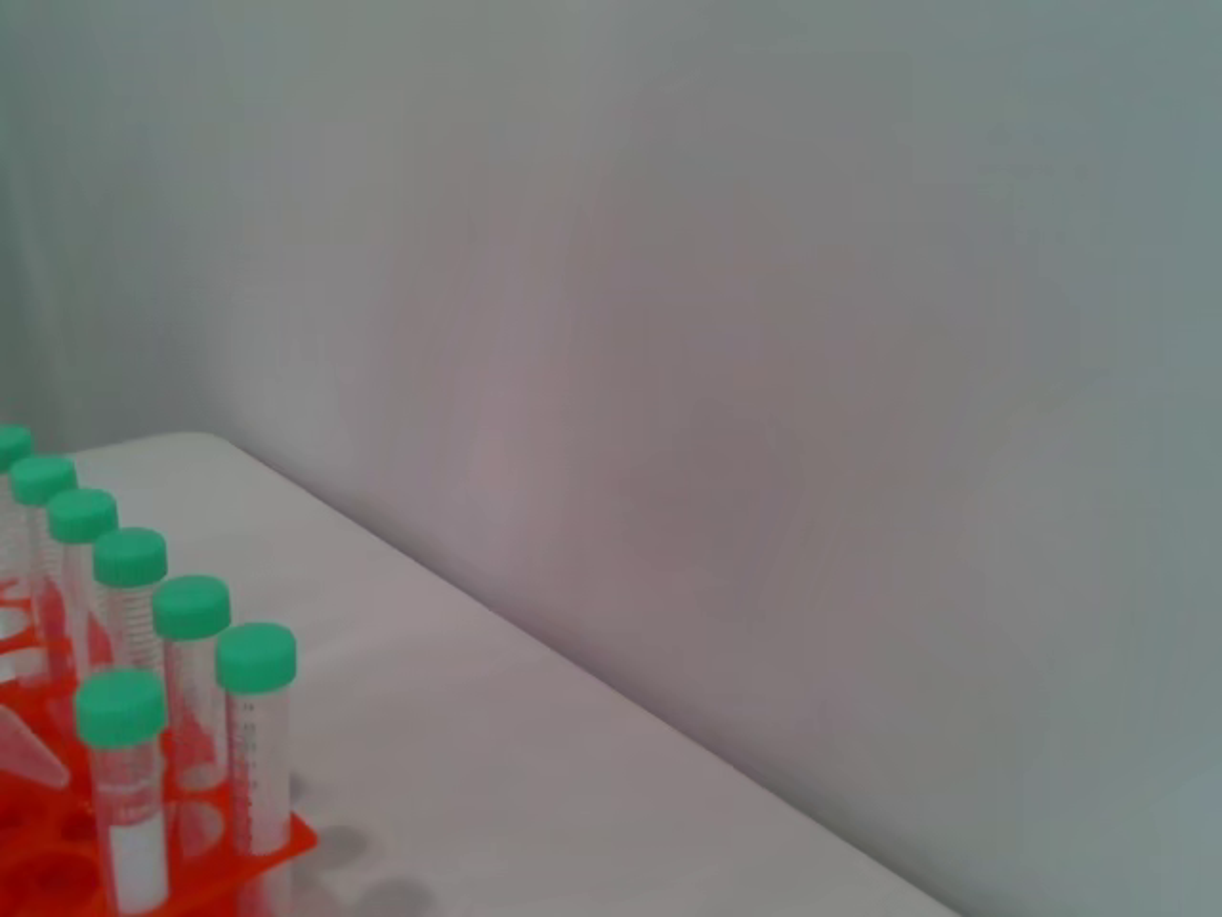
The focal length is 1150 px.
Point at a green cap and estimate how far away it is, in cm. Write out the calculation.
Location: (256, 654)
Edges: (216, 659), (294, 659)
Span in pixels = 294 - 216 = 78 px
Real span ≈ 2.6 cm
Distance = focal length × real span / span in pixels = 1150 × 2.6 / 78 = 38.3 cm
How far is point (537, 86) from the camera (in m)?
0.52
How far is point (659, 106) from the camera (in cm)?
47.5
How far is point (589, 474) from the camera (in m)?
0.56
